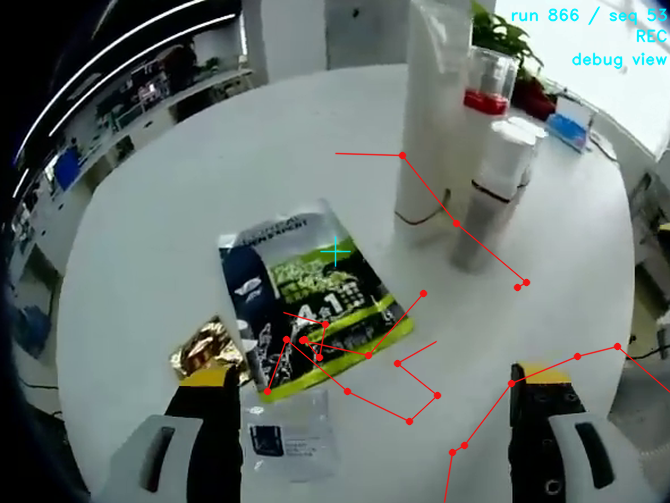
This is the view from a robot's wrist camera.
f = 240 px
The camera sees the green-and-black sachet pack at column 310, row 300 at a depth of 6.9 inches.
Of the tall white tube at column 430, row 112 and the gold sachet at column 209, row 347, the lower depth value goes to the tall white tube.
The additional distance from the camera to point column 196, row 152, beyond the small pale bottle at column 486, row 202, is 10.7 inches.
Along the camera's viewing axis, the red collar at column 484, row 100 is 4.5 inches out.
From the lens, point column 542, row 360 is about 4.7 inches away.
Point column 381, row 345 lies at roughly 5.9 inches from the camera.
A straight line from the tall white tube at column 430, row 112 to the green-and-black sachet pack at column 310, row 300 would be 5.8 inches long.
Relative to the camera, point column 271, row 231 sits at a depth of 8.8 inches.
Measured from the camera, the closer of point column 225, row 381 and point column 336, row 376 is point column 225, row 381.
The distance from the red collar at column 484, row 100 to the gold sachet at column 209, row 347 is 10.6 inches.
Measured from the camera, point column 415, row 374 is 5.4 inches away.
